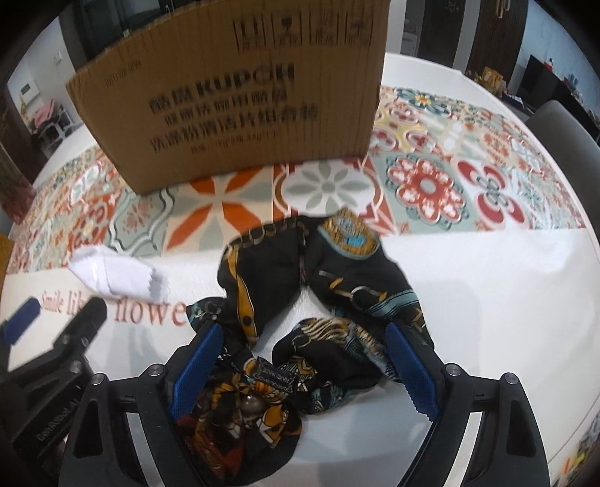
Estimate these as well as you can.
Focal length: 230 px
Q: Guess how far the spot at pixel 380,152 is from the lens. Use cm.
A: ~20.2 cm
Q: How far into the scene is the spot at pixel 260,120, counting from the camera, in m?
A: ~0.147 m
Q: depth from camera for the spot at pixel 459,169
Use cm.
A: ~19.3 cm
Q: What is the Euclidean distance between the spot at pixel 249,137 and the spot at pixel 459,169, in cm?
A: ~21.1 cm
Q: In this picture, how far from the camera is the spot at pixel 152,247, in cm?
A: ~16.6 cm
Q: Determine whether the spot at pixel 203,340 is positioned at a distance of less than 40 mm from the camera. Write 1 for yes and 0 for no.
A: 0
